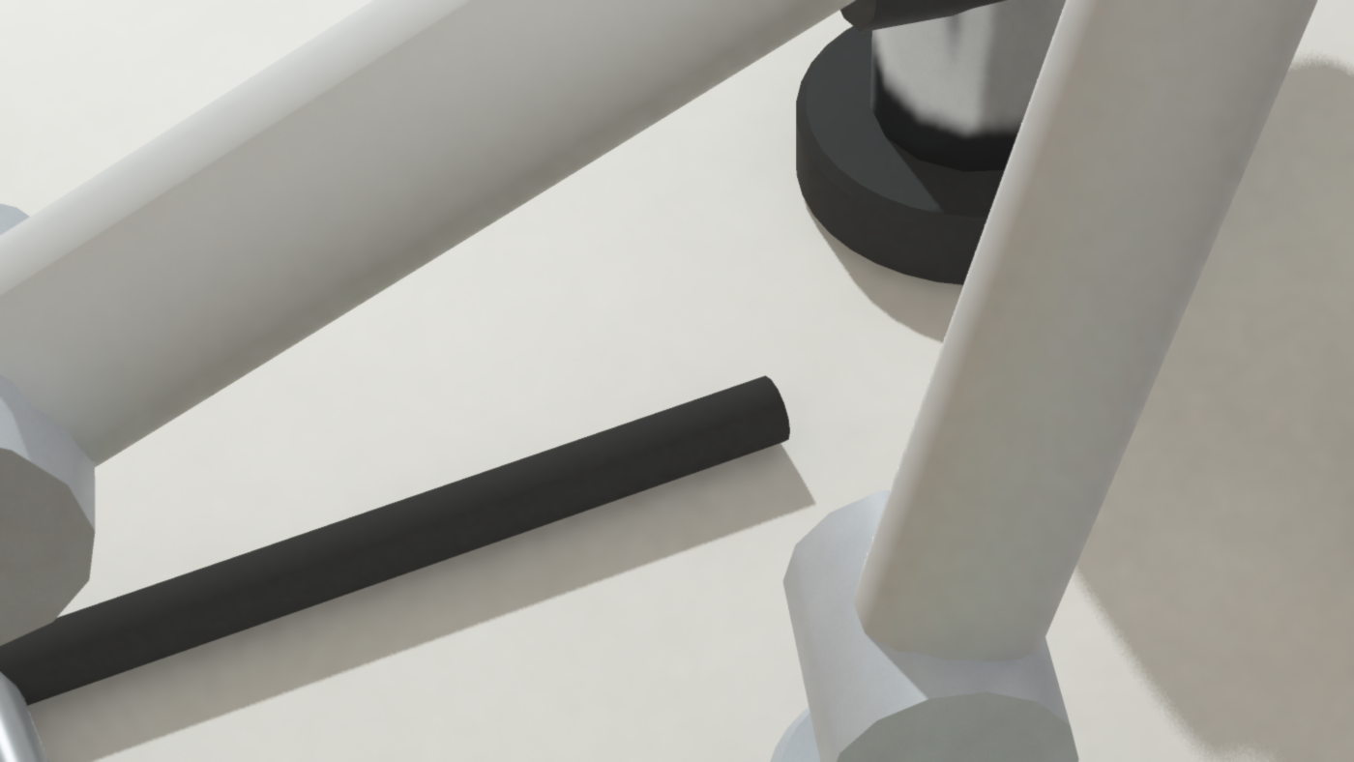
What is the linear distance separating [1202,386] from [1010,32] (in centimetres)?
14.7

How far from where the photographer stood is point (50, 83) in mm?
1283

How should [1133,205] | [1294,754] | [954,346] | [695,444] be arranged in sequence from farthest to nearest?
[695,444], [1294,754], [954,346], [1133,205]

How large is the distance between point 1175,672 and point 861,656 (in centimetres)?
18.7

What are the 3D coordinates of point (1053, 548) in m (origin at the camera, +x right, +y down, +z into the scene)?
(0.104, 0.046, 0.867)

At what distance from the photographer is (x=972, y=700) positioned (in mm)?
887

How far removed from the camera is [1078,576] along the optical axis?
108.3cm

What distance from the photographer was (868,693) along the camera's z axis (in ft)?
2.94

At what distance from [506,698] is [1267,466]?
11.20 inches

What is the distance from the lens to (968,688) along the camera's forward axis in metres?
0.89

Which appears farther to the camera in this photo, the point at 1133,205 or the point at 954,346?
the point at 954,346

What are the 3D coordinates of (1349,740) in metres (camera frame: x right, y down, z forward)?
(0.220, 0.118, 1.030)

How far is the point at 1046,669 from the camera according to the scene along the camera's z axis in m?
0.91

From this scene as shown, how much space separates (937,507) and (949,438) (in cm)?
2.4

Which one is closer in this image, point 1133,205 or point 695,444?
point 1133,205

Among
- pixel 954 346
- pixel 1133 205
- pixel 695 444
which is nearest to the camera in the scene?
pixel 1133 205

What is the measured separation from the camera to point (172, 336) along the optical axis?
704 millimetres

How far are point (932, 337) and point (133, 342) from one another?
51.2 centimetres

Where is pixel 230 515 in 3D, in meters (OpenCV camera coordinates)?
(-0.158, 0.048, 1.113)

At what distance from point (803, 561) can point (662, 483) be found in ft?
0.55

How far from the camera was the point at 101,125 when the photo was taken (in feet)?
4.15

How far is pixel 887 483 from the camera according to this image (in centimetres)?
111.6
